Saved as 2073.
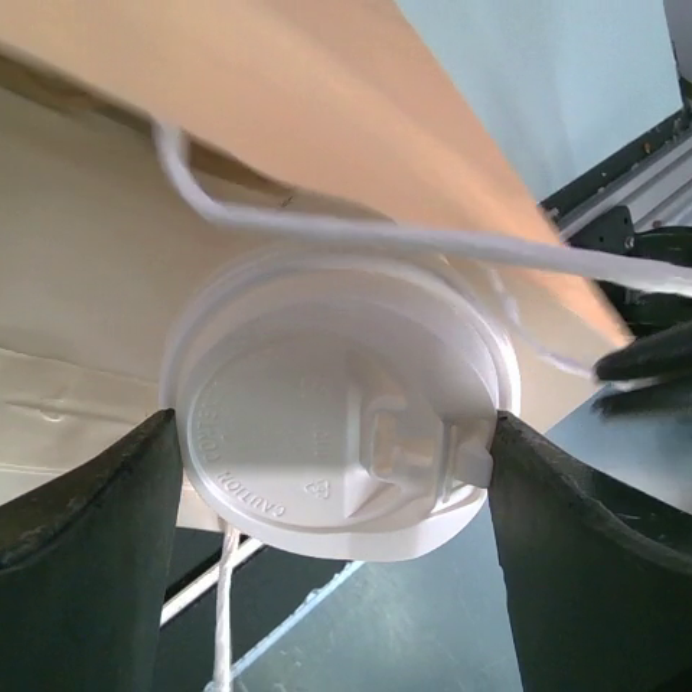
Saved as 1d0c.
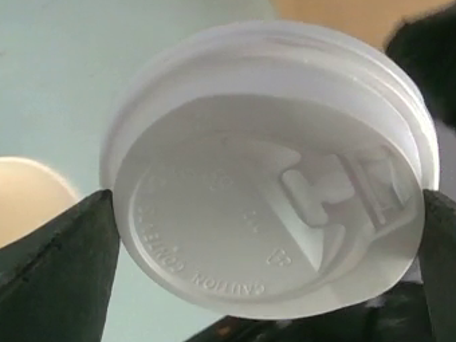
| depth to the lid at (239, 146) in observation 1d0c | 12.9 centimetres. |
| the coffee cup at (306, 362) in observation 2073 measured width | 7.8 centimetres. |
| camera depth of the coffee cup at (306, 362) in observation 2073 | 13.9 centimetres. |
